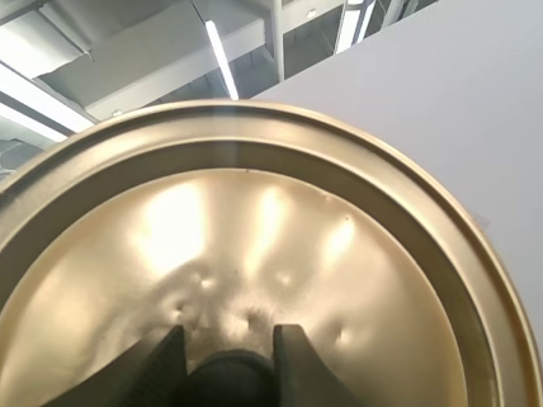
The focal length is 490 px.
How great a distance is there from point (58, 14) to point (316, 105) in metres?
2.043

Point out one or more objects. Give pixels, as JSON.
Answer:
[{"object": "lid", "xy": [376, 299]}]

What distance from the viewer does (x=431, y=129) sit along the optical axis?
371 mm

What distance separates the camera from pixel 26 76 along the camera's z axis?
2230 mm

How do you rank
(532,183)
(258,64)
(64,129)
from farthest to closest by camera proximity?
(258,64)
(64,129)
(532,183)

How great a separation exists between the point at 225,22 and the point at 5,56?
5.045ft

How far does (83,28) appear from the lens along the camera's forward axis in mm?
2247

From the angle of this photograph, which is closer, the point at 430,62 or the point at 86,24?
the point at 430,62

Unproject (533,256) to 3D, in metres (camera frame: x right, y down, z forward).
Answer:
(0.197, 0.040, 0.363)

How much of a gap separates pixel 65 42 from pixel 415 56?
2259 millimetres

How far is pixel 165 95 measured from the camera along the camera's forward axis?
4034 millimetres

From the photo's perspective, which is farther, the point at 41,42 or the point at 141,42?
the point at 141,42

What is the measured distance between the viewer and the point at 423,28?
378 mm

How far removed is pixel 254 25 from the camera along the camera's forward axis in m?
3.556

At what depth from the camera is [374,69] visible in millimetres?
377

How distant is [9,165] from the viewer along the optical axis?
342.4 centimetres

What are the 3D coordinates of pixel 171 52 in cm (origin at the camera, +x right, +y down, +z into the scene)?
(-67.5, -102.5, 339.5)

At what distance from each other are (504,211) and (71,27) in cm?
224.6
